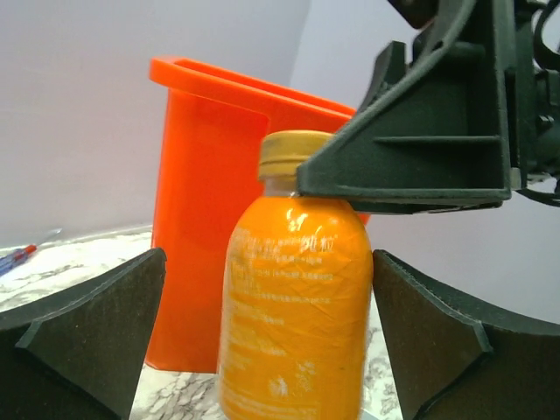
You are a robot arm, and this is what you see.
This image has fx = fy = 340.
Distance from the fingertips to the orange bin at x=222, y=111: 20 cm.
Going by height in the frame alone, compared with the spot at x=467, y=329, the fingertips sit higher.
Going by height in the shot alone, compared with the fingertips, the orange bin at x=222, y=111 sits higher.
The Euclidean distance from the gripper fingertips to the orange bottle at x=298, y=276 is 3 cm.
